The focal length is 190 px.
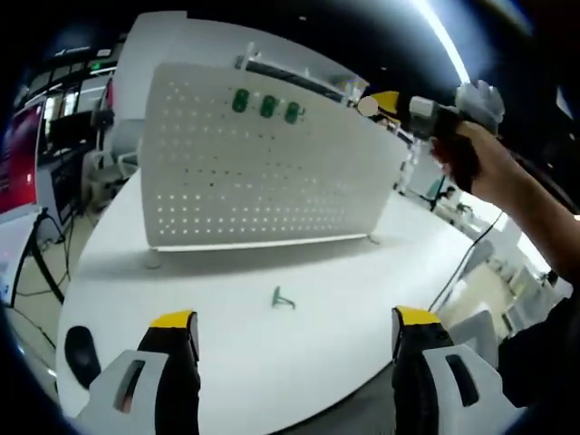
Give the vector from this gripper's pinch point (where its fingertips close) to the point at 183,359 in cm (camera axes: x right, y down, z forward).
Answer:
(-4.3, 0.7, -6.8)

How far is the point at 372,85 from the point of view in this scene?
293.0cm

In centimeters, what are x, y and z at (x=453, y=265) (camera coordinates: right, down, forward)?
(75.0, 20.5, 64.9)

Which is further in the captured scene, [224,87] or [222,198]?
[222,198]

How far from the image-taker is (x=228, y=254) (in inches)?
16.25

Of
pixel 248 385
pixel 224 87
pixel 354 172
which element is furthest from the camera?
pixel 354 172

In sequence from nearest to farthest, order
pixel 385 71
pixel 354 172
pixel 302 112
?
pixel 302 112, pixel 354 172, pixel 385 71

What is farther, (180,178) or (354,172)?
(354,172)

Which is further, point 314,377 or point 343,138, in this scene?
point 343,138

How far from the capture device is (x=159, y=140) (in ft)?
0.809

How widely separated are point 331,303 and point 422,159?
17.726ft

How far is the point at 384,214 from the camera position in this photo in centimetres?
101.2

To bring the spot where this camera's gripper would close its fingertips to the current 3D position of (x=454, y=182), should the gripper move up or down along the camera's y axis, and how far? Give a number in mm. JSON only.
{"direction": "up", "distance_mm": 104}

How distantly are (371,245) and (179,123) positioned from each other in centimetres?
64.5

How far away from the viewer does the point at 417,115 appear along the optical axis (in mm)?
171

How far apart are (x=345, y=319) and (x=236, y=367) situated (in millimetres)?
218

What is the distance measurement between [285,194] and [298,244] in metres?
0.157

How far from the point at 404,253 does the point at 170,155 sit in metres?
0.772

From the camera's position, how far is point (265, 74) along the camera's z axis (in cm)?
202.7

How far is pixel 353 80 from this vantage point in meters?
2.241

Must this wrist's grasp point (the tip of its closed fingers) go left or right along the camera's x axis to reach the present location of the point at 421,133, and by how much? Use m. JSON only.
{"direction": "right", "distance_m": 0.171}

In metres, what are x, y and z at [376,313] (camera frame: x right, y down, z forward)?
(0.180, 0.195, 0.353)

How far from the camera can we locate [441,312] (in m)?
0.372

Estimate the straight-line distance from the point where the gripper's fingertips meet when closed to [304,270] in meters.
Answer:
0.315

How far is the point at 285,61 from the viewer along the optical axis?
2.159m

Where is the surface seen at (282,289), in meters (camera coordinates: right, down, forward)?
(-0.021, 0.133, 0.363)

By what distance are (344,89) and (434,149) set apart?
111.97 inches
